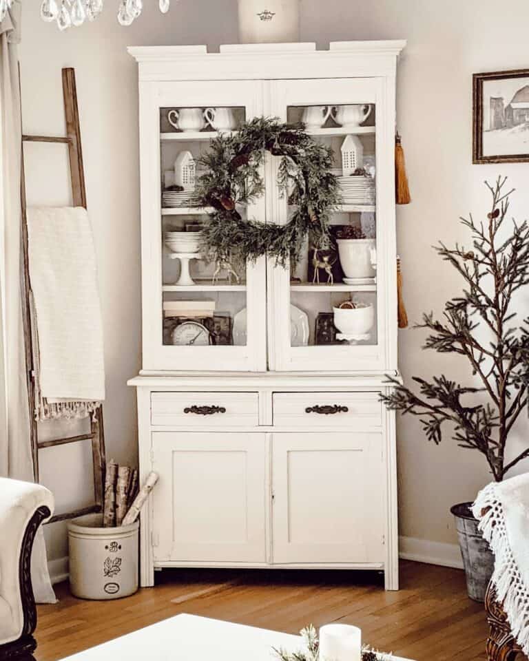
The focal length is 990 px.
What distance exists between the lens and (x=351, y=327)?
13.4ft

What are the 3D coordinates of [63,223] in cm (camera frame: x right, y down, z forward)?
(-81, -43, 399)

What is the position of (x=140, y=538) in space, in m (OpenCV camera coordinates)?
(-0.50, 0.85, 4.01)

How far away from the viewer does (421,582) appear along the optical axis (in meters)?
4.06

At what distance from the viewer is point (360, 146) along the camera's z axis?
4.06m

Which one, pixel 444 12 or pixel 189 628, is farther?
pixel 444 12

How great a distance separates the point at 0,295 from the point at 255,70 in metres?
1.37

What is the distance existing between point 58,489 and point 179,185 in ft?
4.49

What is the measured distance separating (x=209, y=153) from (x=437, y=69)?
1.05 m

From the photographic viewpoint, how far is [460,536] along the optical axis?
3.90 metres

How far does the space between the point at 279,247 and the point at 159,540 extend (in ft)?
4.24

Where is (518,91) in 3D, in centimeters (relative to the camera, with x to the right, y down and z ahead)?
(104, -98, 404)

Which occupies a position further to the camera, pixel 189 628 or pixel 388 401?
pixel 388 401

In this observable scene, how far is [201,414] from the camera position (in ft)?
13.0

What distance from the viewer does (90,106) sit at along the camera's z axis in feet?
13.9

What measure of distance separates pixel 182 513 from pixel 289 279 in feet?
3.46

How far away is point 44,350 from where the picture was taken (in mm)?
3883

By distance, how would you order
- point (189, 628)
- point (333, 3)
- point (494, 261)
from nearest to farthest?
point (189, 628) → point (494, 261) → point (333, 3)

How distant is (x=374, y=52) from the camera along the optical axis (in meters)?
3.97

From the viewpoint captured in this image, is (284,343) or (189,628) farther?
(284,343)

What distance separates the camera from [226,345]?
413cm

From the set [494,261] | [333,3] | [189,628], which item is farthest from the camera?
[333,3]

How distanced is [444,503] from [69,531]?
162cm
